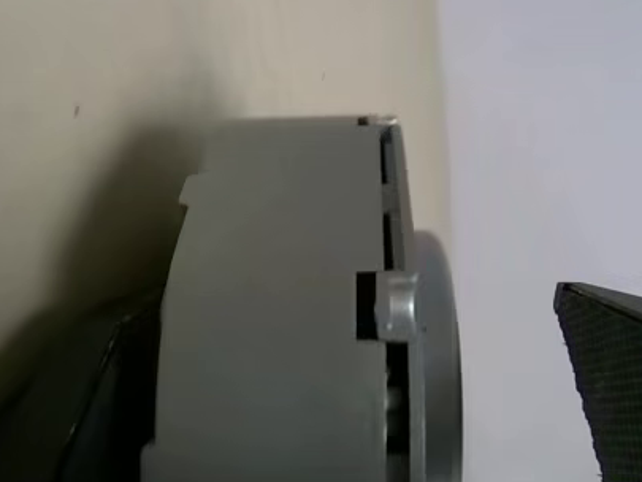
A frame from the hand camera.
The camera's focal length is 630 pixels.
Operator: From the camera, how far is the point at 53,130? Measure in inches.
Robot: 3.4 inches
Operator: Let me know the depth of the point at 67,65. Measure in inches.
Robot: 3.5 inches
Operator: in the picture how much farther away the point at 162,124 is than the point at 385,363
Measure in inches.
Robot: 1.7 inches
